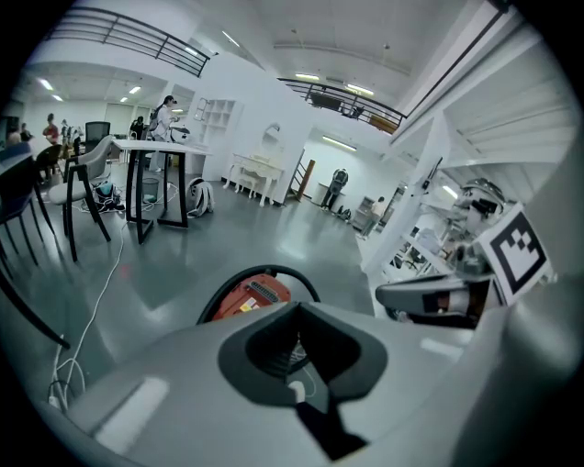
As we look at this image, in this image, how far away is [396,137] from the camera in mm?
2575

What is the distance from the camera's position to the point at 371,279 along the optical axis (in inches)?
66.57

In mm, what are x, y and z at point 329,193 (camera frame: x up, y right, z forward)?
(1344, 1228, 4392)

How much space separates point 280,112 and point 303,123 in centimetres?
54.9

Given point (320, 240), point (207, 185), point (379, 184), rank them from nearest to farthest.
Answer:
1. point (207, 185)
2. point (320, 240)
3. point (379, 184)

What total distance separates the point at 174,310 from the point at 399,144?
4464 mm

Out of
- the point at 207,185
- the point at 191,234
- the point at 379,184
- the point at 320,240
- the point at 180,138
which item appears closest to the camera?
the point at 191,234

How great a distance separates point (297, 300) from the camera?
1013 mm

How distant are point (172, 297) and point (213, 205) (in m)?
1.288

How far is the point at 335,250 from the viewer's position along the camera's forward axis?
208.3 centimetres

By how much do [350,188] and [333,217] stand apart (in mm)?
1616

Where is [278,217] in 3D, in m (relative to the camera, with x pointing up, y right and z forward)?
(0.273, -0.232, 2.392)

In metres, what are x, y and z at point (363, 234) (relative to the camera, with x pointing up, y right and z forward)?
(-0.036, 2.772, 5.030)

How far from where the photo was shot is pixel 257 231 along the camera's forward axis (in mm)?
1714

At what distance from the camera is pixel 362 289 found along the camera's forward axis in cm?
140.6

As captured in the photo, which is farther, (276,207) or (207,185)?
(276,207)

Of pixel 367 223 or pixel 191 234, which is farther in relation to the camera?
pixel 367 223

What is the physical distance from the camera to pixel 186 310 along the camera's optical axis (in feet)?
2.079

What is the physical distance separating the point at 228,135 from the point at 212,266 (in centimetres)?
309.4

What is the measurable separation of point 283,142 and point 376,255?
262.7 centimetres

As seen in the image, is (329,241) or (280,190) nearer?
(329,241)

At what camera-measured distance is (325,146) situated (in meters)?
4.550

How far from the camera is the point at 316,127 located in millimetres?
4119
